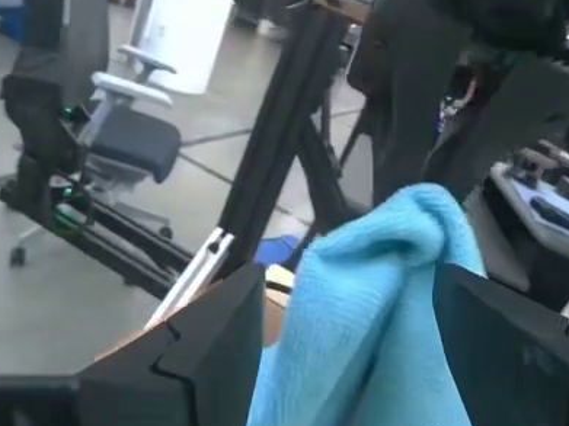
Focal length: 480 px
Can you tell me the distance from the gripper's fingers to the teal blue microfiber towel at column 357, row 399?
4.9 centimeters

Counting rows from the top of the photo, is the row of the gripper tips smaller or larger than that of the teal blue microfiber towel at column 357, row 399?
smaller

